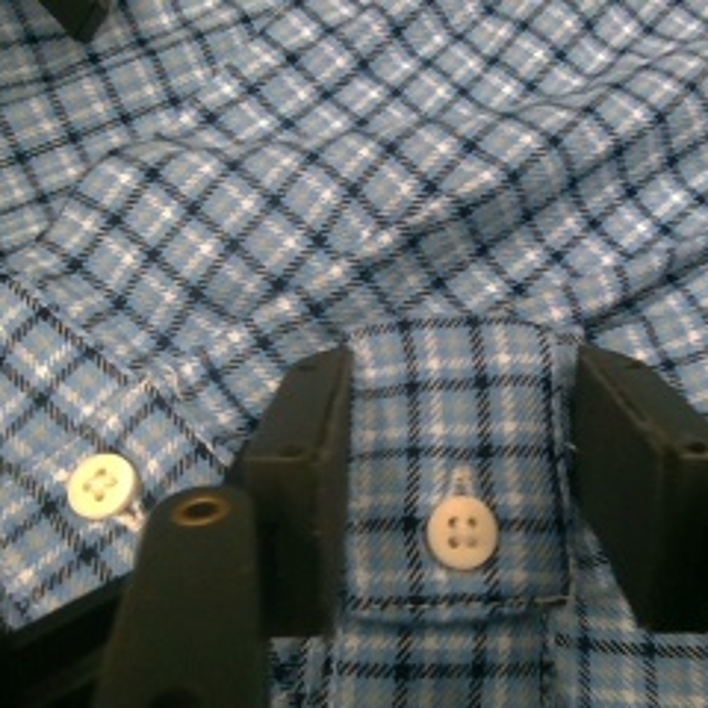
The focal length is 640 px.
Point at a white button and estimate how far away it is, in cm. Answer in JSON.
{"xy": [461, 532], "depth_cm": 10.2}
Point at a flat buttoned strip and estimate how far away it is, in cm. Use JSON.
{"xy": [452, 384], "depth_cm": 10.7}
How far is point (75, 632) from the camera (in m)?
0.06
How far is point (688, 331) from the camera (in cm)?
12.2
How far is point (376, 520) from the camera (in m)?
0.10
